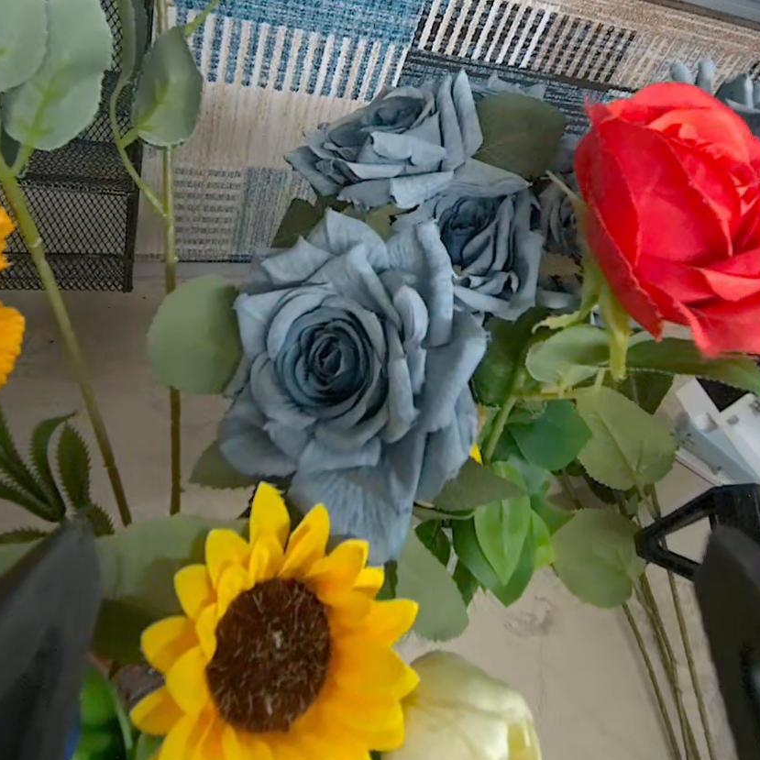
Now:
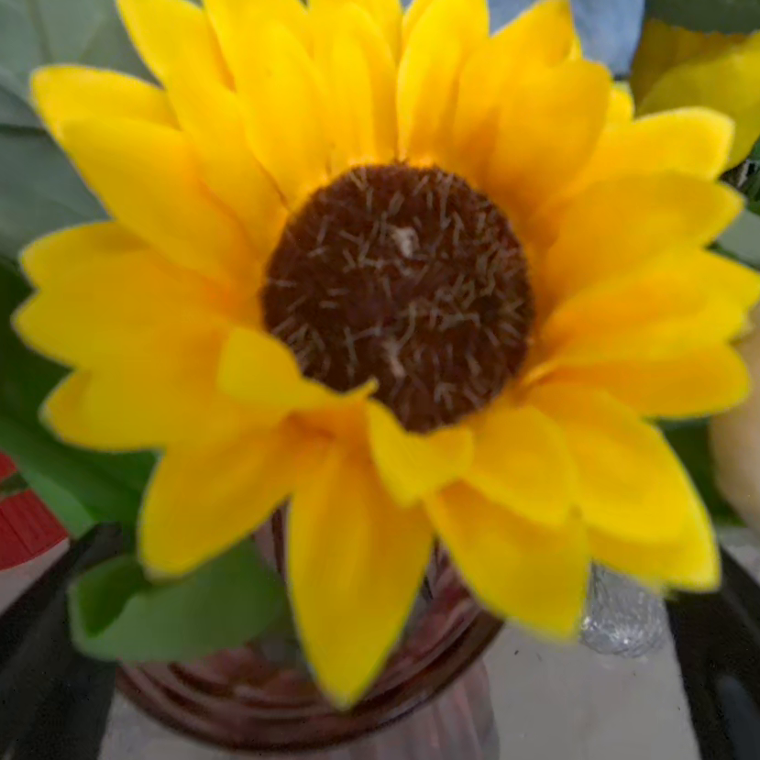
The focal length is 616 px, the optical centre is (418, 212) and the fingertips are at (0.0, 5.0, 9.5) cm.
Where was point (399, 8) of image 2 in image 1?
[289, 529]
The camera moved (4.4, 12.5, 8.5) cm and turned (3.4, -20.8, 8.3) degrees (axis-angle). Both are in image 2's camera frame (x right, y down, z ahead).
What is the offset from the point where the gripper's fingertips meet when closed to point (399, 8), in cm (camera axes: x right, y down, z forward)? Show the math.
Same point in image 1: (289, 529)
Lens distortion: small, but non-square pixels can throw off triangulation
Estimated depth: about 8.4 cm
Right of the camera: about -0.3 cm
Down from the camera: about -2.6 cm
Offset = (right, down, depth) - fingertips = (-0.3, -2.6, 8.4) - (0.0, 5.0, 9.5) = (-0.3, -7.6, -1.1) cm
Would the fingertips close on that exact spot? no
